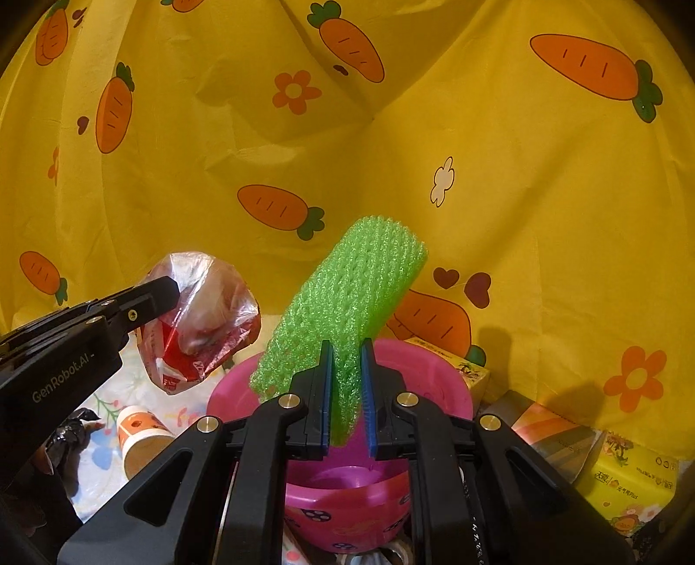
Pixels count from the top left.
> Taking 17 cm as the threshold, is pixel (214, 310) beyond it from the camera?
No.
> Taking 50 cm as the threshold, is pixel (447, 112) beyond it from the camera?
No.
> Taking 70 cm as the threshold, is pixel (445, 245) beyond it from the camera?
No.
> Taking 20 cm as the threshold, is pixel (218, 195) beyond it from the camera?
Yes.
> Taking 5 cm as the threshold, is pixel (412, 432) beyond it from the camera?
Yes.
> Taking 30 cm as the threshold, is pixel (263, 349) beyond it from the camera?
Yes.
